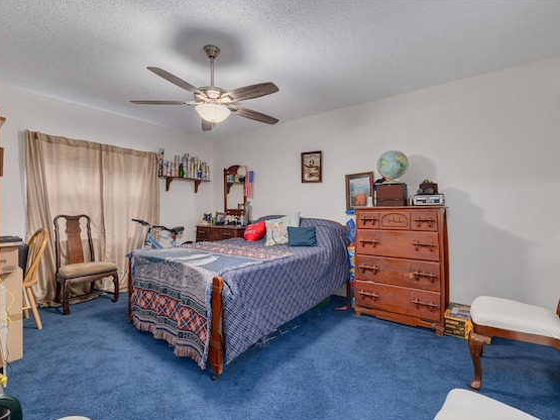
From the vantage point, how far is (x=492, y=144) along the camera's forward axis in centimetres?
275

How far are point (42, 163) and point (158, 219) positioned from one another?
1.59m

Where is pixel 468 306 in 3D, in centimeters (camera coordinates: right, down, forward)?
(192, 98, 278)

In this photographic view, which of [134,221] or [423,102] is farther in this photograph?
[134,221]

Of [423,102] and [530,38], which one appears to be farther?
[423,102]

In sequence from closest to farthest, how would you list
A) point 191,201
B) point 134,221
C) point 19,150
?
point 19,150 → point 134,221 → point 191,201

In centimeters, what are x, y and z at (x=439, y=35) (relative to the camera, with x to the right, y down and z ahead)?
(126, -137, 218)

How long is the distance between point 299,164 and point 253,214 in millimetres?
1197

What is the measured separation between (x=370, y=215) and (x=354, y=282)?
2.50 ft

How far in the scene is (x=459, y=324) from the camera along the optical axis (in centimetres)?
244

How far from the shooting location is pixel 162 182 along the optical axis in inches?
183

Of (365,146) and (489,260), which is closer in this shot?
(489,260)

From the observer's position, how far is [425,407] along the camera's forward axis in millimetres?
1598

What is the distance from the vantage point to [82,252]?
3.63 m

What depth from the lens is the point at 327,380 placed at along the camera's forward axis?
187 centimetres

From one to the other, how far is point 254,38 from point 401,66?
143 cm

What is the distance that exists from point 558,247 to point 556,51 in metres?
1.72

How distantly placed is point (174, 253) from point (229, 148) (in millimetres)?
2929

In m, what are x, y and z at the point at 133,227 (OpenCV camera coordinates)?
(-2.18, 0.27, 4.18)

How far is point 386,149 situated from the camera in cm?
338

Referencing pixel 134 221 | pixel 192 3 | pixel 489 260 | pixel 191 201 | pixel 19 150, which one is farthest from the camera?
pixel 191 201

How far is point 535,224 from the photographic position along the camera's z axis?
2533 mm

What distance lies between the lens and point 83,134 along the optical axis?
147 inches
